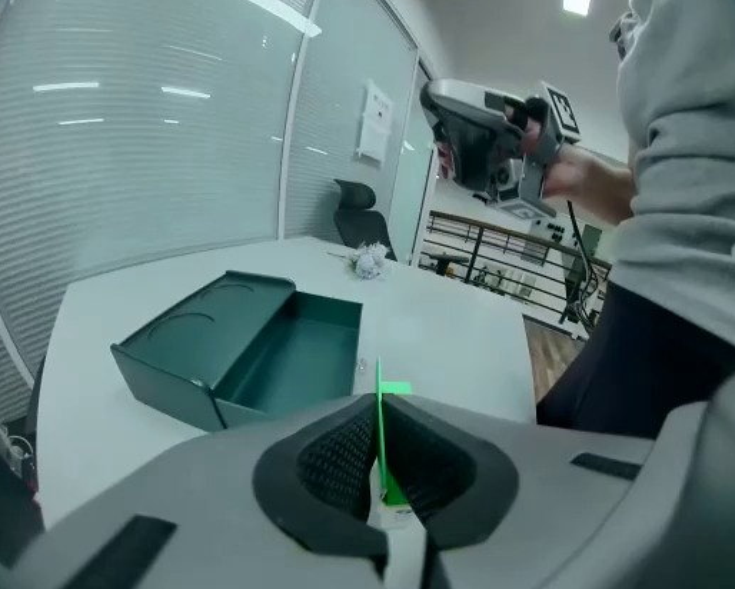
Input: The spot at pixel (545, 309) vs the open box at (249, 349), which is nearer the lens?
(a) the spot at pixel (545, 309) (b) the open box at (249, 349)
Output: b
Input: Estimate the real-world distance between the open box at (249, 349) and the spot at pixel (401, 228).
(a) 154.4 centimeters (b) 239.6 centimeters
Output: b
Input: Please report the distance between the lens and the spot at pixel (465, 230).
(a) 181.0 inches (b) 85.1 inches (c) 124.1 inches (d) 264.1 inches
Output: c
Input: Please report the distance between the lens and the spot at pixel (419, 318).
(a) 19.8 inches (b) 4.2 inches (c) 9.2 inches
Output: a
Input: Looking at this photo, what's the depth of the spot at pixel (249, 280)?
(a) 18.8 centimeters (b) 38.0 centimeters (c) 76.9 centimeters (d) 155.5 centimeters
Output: b
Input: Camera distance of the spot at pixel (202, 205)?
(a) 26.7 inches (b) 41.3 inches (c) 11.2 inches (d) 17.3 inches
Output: a
